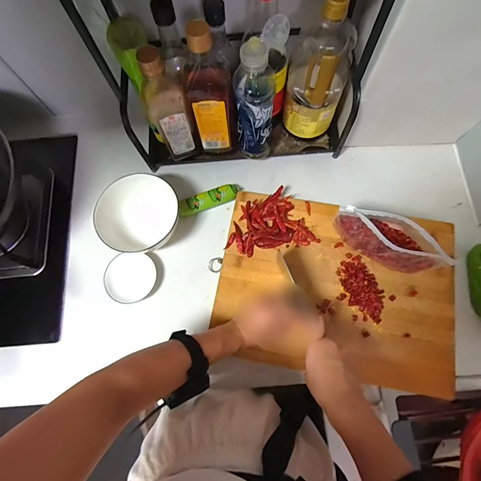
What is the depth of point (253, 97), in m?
0.483
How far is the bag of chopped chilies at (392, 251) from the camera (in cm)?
50.9
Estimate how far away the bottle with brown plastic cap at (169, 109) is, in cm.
50.5
